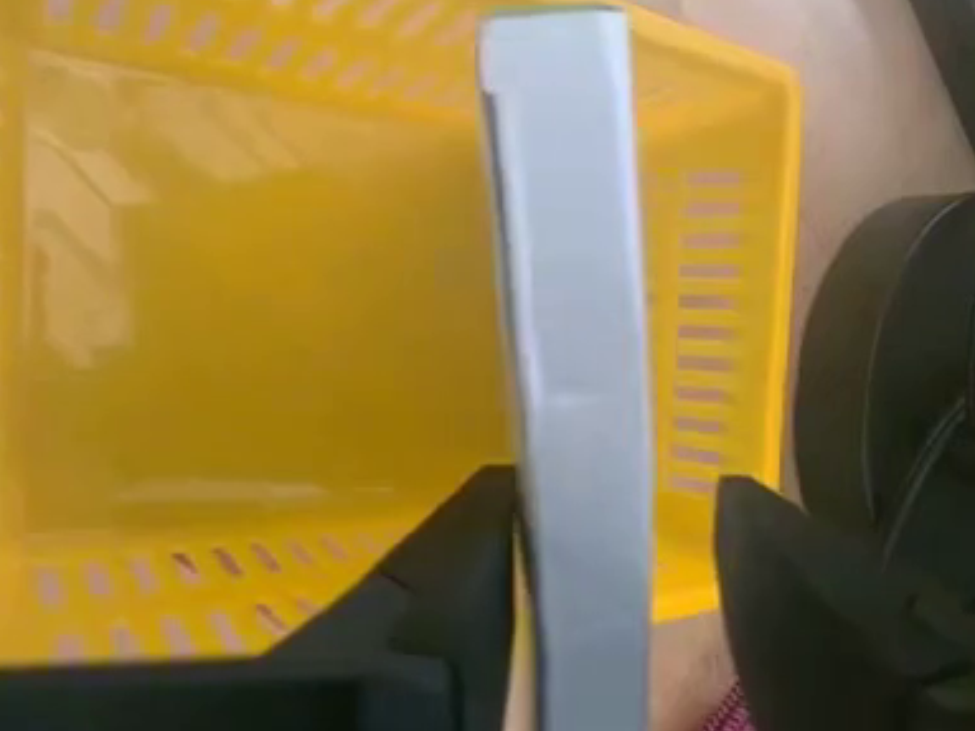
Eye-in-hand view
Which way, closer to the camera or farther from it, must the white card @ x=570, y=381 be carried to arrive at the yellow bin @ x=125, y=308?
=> Farther.
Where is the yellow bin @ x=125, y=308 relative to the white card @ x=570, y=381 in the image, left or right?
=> Left.
